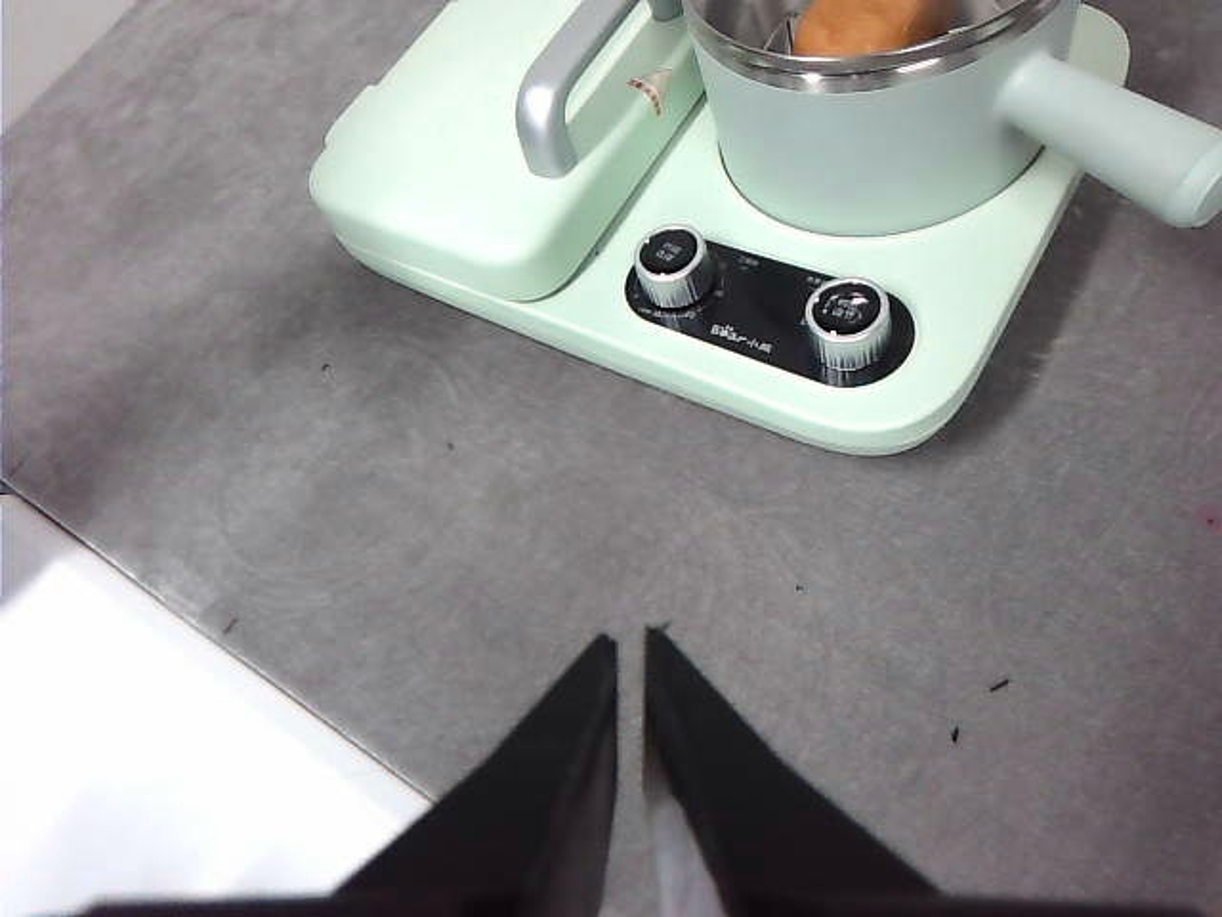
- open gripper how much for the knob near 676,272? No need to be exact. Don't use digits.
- Three centimetres.
